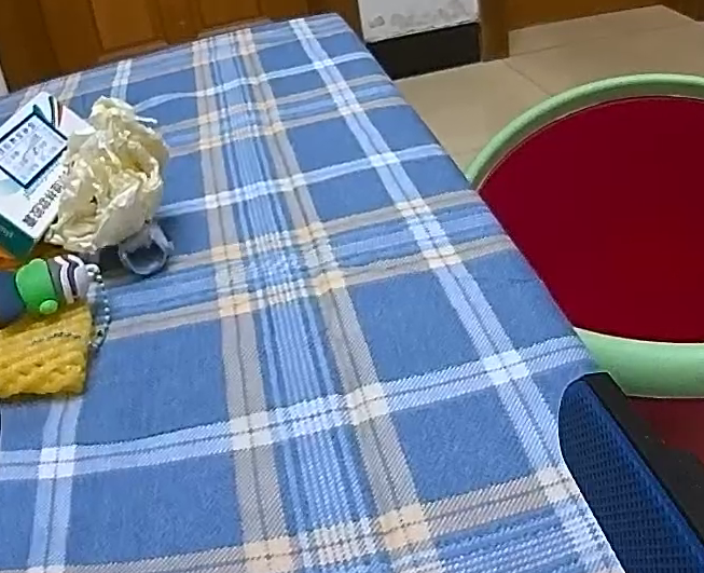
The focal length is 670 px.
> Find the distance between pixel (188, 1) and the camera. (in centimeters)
173.5
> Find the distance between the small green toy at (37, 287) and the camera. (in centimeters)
23.9
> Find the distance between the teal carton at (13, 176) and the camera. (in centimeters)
26.4
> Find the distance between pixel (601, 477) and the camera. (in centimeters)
9.9
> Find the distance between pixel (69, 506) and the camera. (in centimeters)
18.9
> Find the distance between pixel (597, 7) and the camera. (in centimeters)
204.7
